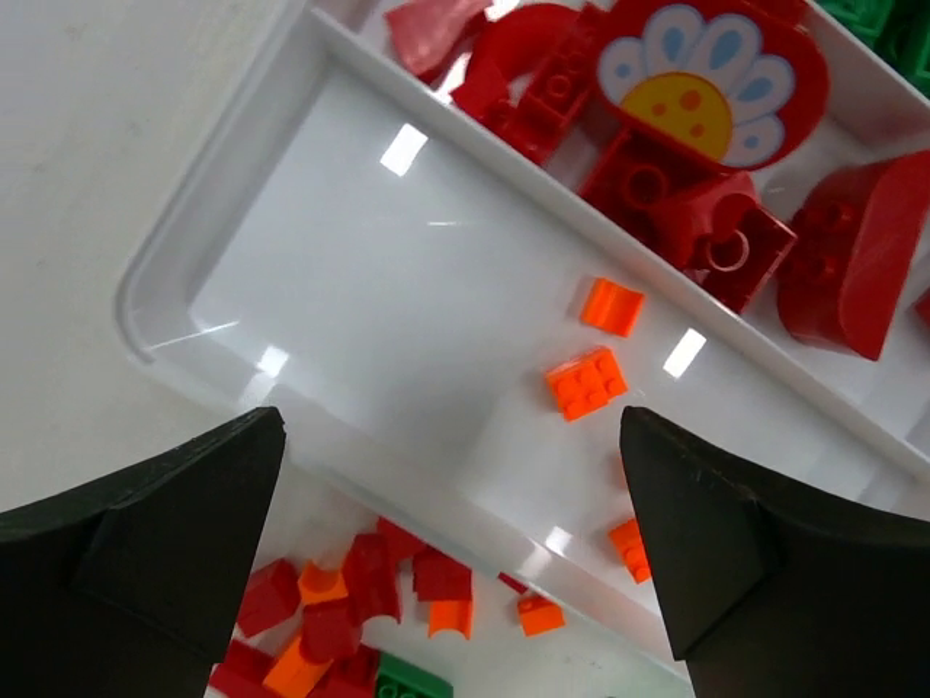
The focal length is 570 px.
Sliding the camera sideways to centre the small orange brick located at (x=612, y=309), which way should it move, left or right? -> Right
If this photo were rotated 90 degrees counterclockwise, would the green brick located at (x=398, y=676) end up above or below the small orange brick located at (x=612, y=309)? -> Below
